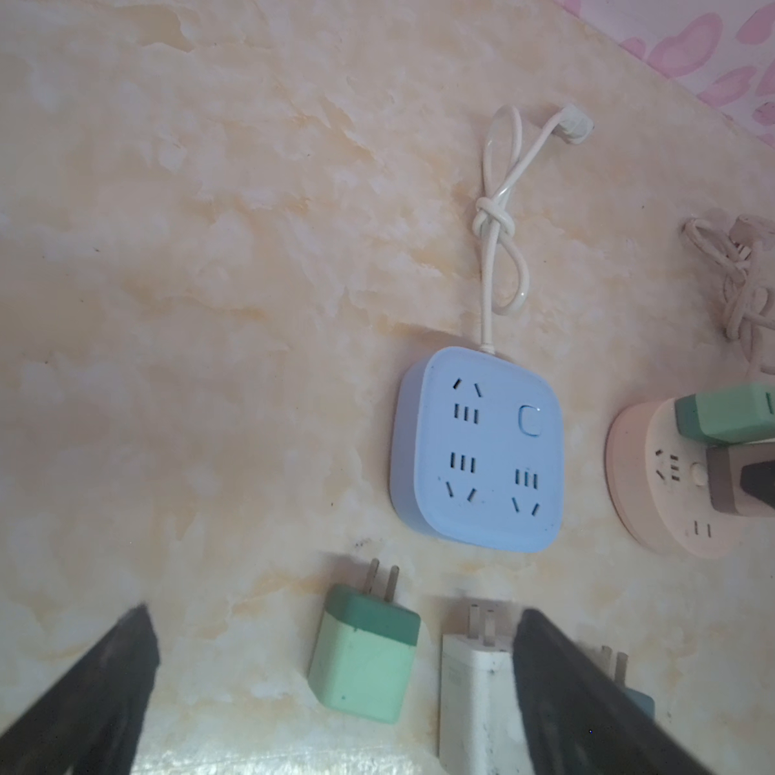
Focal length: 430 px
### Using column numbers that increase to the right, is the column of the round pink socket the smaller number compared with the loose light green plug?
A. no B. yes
A. no

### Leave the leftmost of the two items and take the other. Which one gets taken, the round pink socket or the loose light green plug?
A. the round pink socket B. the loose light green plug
A. the round pink socket

